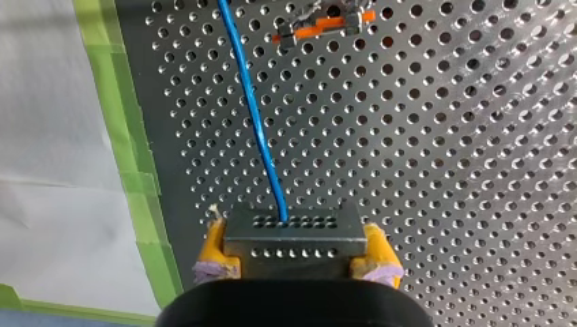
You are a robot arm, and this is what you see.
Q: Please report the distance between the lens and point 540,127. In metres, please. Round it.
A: 0.31 m
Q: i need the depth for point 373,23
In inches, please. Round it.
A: 12 in
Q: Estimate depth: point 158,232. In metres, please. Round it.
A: 0.45 m
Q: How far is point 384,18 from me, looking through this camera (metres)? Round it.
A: 0.29 m
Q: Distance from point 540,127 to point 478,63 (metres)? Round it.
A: 0.07 m
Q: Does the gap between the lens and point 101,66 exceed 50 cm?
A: No
